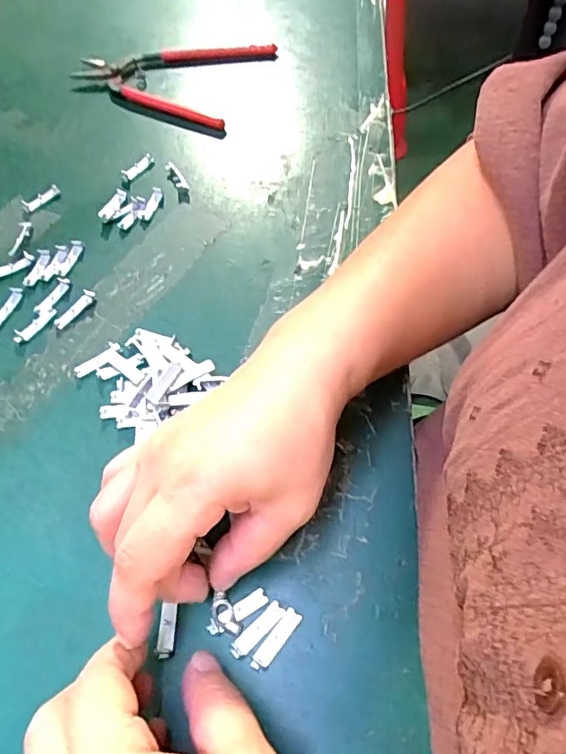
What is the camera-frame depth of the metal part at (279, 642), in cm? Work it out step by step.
Edges: (296, 613), (254, 669)
Real span parallel to the image plane ≈ 3.1 cm
Apparent span = √((296 − 254)² + (669 − 613)²) = 70 px
Focal length ≈ 540 px
Depth = focal length × real span / apparent span = 540 × 3.1 / 70 = 23.9 cm
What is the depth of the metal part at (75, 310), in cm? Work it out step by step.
Edges: (94, 291), (57, 330)
Real span parallel to the image plane ≈ 3.3 cm
Apparent span = √((94 − 57)² + (330 − 291)²) = 54 px
Depth = focal length × real span / apparent span = 540 × 3.3 / 54 = 33.0 cm
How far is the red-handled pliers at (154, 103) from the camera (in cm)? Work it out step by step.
Edges: (74, 72), (275, 60)
Real span parallel to the image plane ≈ 16.9 cm
Apparent span = √((275 − 74)² + (72 − 60)²) = 201 px
Depth = focal length × real span / apparent span = 540 × 16.9 / 201 = 45.4 cm
